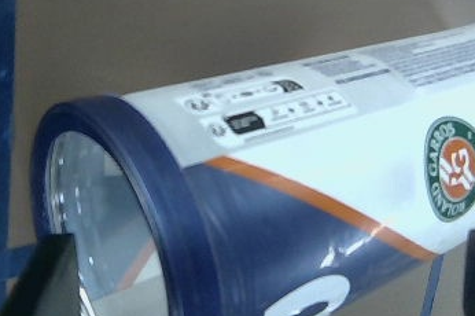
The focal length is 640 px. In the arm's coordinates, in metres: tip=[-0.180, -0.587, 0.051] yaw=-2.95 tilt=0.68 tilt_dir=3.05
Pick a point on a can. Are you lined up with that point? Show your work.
Can: pixel (235, 205)
Spot straight below the gripper: (270, 245)
Gap right in the image ≈ -0.016 m
Gap up in the image ≈ 0.022 m
Image right, in the arm's axes = (cos(yaw), sin(yaw)) = (cos(-2.95), sin(-2.95)) = (-0.982, -0.190)
Image up, in the arm's axes = (-sin(yaw), cos(yaw)) = (0.190, -0.982)
Move = gap right × image right + gap up × image up = -0.016 × (-0.982, -0.190) + 0.022 × (0.190, -0.982) = (0.020, -0.019) m
New position = tip + move = (-0.180, -0.587) + (0.020, -0.019) = (-0.160, -0.606) m
Distance to move = √(0.020² + (-0.019)²) = 0.028 m
Lined up (within 0.02 m)? 0.028 ≥ 0.02, so no
